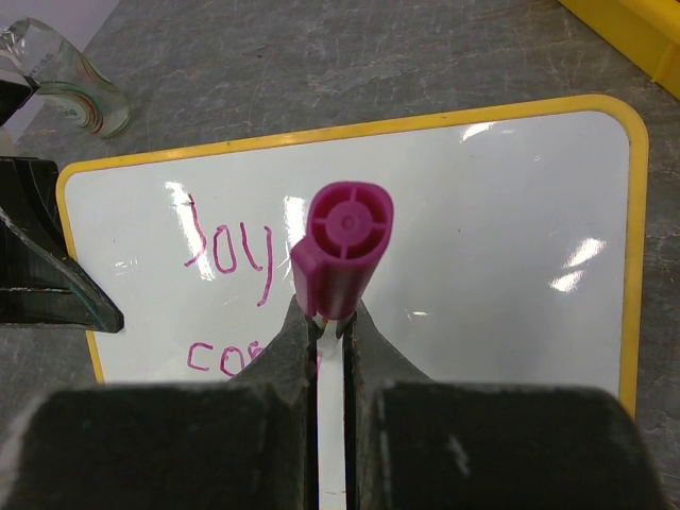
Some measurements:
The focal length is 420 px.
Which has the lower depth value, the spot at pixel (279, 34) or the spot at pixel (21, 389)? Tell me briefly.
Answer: The spot at pixel (21, 389), I think.
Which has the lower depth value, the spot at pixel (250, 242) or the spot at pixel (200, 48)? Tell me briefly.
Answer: The spot at pixel (250, 242), I think.
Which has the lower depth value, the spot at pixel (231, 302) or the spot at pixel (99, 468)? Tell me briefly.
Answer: The spot at pixel (99, 468), I think.
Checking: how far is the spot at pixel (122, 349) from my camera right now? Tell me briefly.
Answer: I'd say 0.258 m.
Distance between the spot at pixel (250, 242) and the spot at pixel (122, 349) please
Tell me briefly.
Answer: roughly 0.120 m
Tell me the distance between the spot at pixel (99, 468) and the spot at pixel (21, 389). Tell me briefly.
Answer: Approximately 0.463 m.
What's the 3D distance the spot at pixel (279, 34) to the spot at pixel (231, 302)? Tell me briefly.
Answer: Around 0.376 m.
